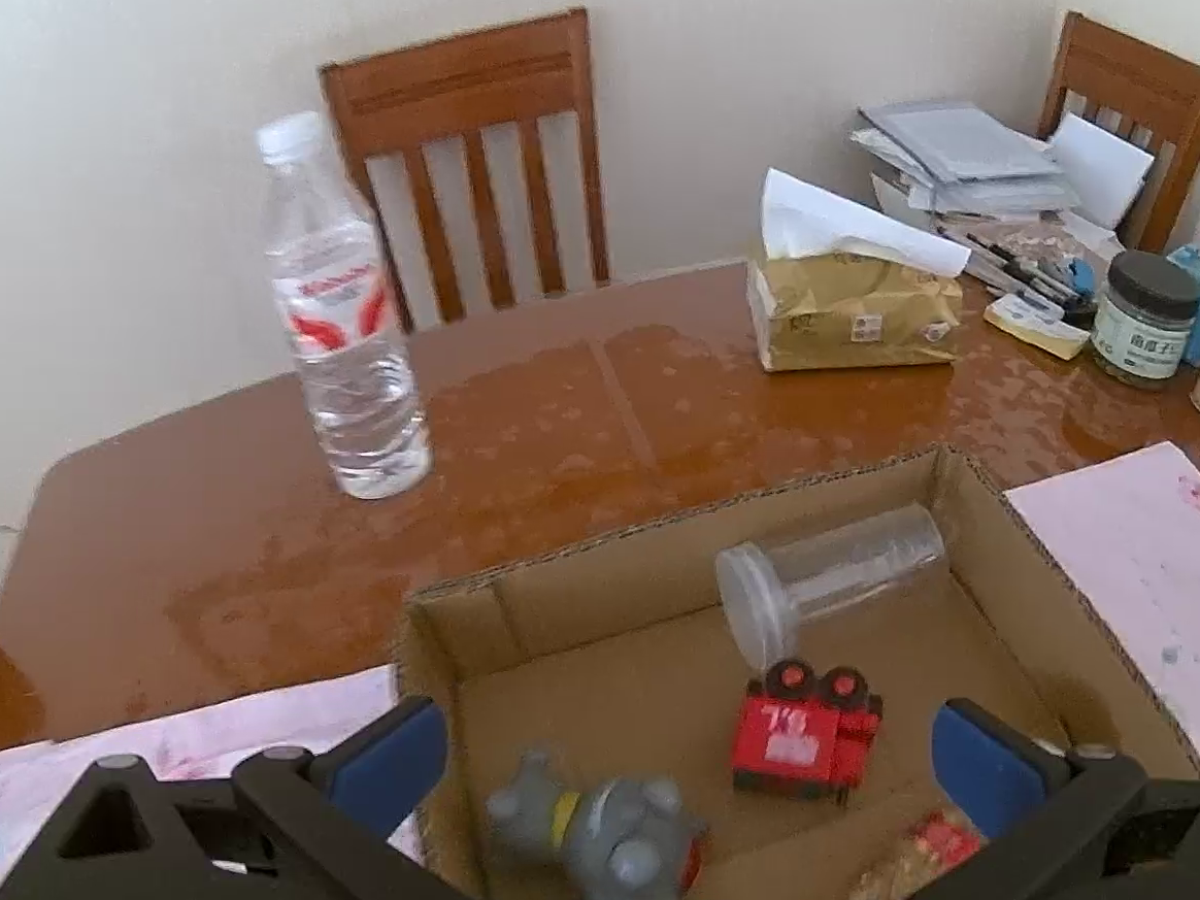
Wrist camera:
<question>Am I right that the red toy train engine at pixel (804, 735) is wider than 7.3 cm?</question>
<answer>No</answer>
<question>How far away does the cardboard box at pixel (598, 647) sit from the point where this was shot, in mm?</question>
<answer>334 mm, roughly.</answer>
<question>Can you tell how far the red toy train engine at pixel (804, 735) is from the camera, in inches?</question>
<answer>Estimated at 10.6 in.</answer>
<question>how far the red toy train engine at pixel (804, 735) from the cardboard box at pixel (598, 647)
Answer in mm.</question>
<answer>I get 107 mm.</answer>
